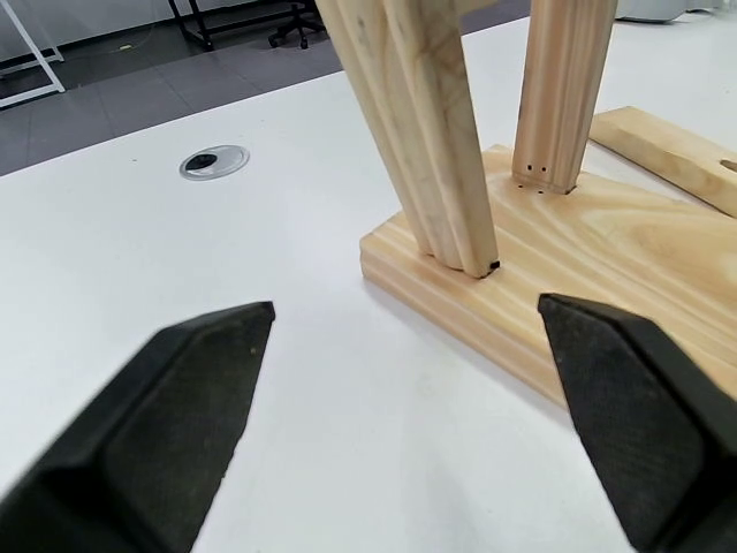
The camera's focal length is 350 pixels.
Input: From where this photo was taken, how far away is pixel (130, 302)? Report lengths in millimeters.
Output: 214
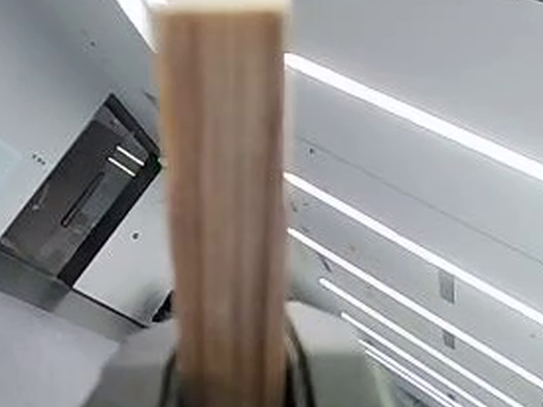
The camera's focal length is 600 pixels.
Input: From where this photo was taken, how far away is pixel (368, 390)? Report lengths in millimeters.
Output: 70
